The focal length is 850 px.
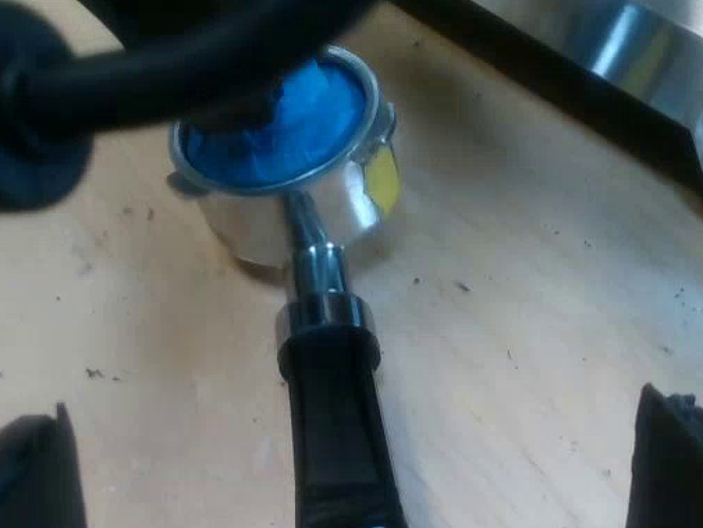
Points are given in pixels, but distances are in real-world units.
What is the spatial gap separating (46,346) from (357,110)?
106 millimetres

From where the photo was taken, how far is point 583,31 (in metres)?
0.27

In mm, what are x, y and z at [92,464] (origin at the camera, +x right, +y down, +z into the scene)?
(-65, 50, 213)

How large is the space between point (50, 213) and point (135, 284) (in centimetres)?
4.0

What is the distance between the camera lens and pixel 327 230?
0.23 m

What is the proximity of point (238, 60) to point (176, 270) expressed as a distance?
0.17 metres

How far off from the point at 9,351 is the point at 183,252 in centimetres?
5.5

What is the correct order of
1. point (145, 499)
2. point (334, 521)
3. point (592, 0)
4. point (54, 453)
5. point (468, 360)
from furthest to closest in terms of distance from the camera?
point (592, 0)
point (468, 360)
point (145, 499)
point (334, 521)
point (54, 453)

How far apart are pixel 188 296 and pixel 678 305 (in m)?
0.14

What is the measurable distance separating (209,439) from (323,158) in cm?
7.8

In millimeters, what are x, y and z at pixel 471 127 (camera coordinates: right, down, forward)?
(40, -46, 289)

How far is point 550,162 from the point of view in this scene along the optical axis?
0.28 metres

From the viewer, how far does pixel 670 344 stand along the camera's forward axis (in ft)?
0.78

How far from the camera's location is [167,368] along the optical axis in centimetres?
23.0

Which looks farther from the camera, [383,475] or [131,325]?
[131,325]

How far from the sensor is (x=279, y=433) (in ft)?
0.72

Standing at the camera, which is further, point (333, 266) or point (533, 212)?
point (533, 212)

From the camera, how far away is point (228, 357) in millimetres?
232

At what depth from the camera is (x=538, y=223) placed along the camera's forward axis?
0.862ft

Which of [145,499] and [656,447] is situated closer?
[656,447]

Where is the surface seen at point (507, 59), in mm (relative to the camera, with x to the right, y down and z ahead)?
(55, -73, 306)

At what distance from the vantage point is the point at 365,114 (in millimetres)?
224

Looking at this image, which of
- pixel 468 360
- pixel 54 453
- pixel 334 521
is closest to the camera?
pixel 54 453
